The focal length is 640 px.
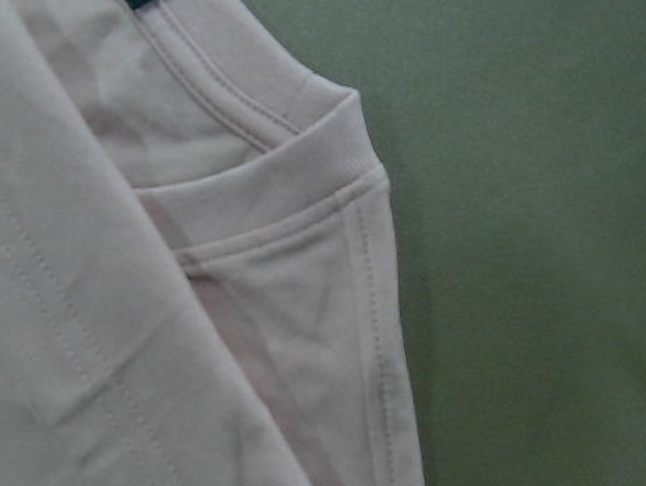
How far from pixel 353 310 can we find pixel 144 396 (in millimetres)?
54

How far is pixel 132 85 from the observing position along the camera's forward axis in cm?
16.2

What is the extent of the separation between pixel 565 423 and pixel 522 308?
0.03 metres

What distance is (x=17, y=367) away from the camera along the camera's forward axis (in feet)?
0.51

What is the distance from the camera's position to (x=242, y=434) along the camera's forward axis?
5.87 inches

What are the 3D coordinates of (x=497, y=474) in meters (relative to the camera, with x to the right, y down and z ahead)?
(0.041, 0.055, 0.151)

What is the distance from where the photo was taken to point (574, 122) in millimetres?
159

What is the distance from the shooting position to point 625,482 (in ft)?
0.49

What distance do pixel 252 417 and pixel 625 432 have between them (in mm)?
89

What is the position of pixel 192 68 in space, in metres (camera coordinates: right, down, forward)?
(-0.033, -0.044, 0.162)

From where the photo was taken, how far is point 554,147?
0.520ft

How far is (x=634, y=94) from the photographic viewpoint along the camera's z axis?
159 mm

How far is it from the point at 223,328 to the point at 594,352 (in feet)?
0.29

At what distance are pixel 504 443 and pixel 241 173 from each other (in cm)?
9.1

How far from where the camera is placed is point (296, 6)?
0.16m

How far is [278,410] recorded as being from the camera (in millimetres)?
154

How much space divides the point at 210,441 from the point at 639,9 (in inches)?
5.90

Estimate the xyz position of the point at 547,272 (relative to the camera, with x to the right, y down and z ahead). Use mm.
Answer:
(54, 7, 155)
